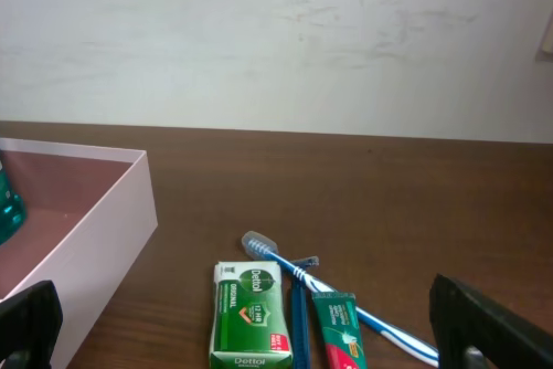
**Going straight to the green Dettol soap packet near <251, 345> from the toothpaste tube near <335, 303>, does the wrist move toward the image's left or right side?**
left

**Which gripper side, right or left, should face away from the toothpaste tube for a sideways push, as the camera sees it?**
left

